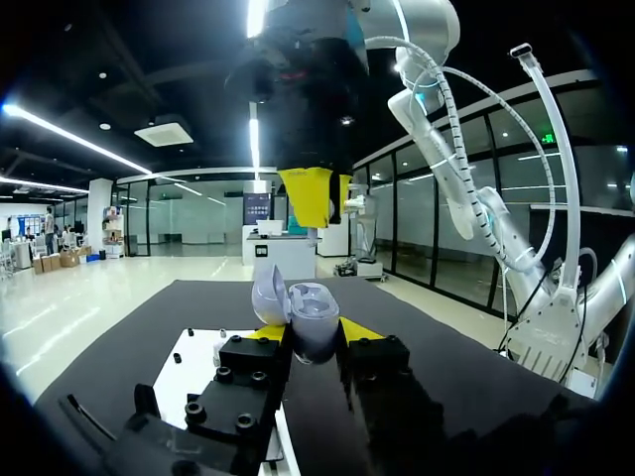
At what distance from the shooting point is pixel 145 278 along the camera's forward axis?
246.1 cm

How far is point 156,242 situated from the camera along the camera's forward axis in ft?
14.275

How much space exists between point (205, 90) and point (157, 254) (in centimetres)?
433.1

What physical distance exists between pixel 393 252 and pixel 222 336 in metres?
3.395

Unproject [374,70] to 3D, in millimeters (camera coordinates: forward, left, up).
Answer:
(1789, -640, 2010)

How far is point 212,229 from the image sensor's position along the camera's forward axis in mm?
4645

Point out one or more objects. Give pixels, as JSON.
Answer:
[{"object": "lavender earbud case", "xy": [313, 317]}]

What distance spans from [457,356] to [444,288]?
2.479 m

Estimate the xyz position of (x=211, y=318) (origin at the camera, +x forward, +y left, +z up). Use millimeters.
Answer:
(372, 225, -161)

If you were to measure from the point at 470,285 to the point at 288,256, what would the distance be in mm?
2177

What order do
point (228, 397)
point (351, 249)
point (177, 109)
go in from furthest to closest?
point (351, 249)
point (177, 109)
point (228, 397)

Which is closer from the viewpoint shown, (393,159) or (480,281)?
(480,281)

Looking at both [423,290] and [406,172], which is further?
[406,172]

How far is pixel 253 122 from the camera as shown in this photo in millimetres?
2683

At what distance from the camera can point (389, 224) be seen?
138.54 inches

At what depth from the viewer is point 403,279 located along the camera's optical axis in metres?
3.036

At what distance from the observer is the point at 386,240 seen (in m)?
3.599

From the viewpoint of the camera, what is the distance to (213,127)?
2.971 meters
